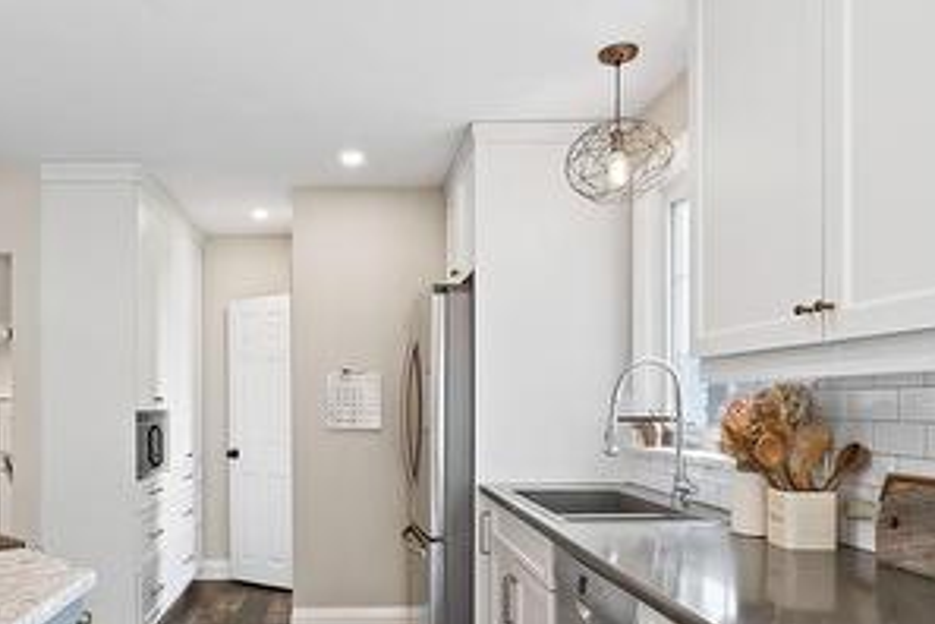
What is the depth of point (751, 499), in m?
2.172
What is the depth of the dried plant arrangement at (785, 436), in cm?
203.5
